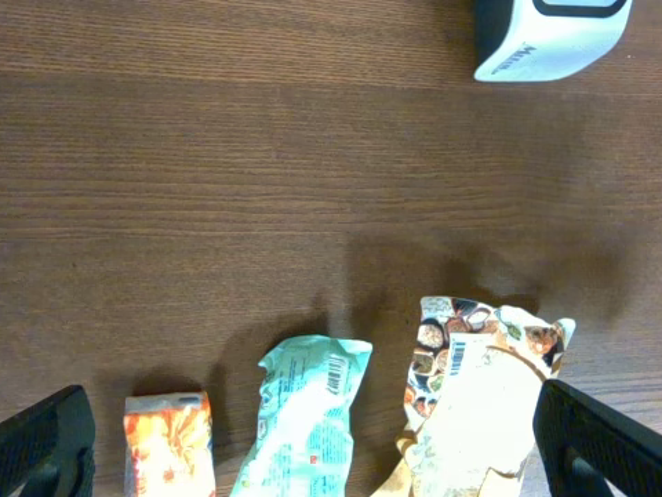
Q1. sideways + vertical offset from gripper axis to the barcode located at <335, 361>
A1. right 12 millimetres; down 118 millimetres

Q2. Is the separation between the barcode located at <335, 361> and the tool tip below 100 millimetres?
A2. no

